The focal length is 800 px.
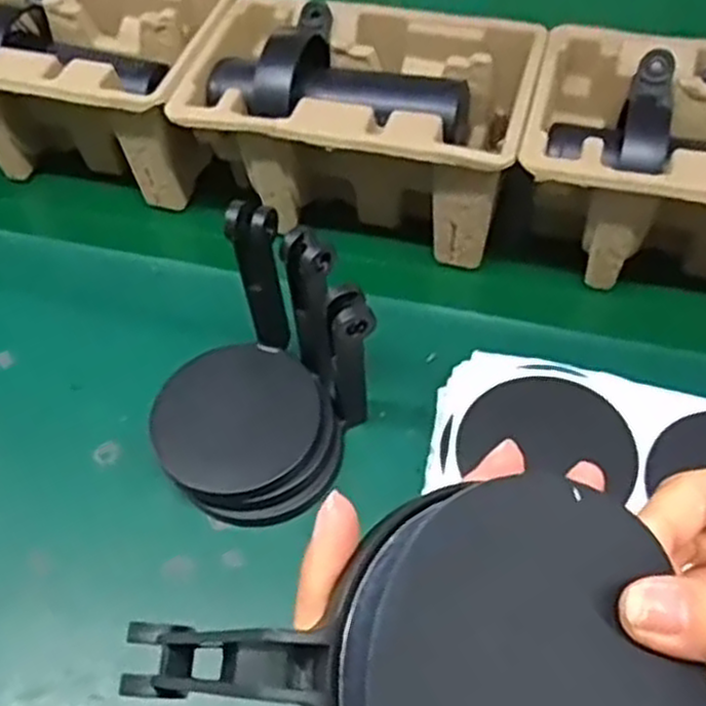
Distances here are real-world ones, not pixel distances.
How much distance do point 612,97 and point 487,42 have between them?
91 mm

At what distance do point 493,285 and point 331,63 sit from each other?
7.46 inches

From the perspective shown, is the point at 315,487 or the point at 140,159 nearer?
the point at 315,487

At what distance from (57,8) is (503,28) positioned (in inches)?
12.89

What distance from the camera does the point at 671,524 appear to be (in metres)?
0.217

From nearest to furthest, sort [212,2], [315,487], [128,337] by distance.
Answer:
[315,487] → [128,337] → [212,2]

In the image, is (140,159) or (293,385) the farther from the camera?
(140,159)

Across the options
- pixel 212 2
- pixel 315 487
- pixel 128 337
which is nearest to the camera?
pixel 315 487

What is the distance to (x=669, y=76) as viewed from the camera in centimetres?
50.6

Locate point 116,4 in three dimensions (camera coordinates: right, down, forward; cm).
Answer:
(-18.2, -26.7, 61.4)

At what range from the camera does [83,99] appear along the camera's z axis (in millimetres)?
520

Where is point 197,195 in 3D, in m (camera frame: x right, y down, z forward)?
(-0.119, -0.120, 0.607)

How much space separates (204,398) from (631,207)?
278 millimetres

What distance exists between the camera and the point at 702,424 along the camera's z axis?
0.439 m

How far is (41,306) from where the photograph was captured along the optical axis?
551mm

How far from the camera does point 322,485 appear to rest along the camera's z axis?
1.509 feet

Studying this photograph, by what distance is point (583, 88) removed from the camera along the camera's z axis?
55.1cm

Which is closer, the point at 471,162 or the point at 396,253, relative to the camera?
the point at 471,162

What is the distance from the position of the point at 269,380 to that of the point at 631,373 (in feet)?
0.749

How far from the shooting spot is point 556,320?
54.1cm

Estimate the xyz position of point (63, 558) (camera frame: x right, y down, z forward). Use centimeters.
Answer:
(-16.8, 11.9, 45.3)

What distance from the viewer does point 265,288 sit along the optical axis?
45.1 cm

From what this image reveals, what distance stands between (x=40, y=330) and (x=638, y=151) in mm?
404
